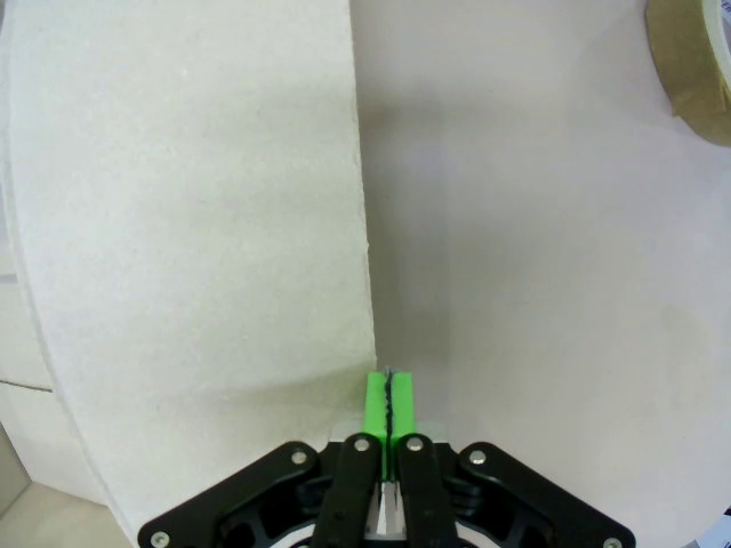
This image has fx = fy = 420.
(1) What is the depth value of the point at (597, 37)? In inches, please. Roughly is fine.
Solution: About 6 in.
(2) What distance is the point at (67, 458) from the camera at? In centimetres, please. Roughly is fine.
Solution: It's about 28 cm away.
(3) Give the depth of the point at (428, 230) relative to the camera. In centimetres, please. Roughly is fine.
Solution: I'd estimate 19 cm.
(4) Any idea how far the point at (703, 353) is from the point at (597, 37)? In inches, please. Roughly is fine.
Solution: About 7 in.
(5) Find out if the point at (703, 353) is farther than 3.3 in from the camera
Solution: Yes.
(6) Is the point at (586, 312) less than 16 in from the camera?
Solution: Yes.
